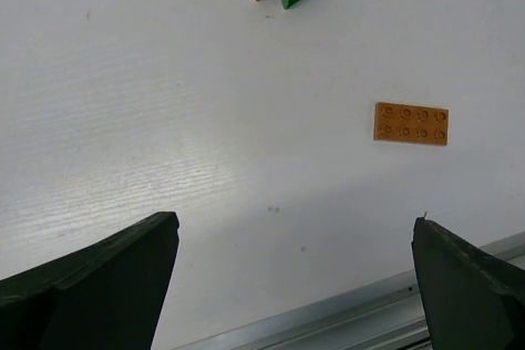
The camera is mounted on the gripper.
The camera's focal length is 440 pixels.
- required lateral move for the brown plate at (411,123): right
- the brown plate at (411,123) depth: 369 mm
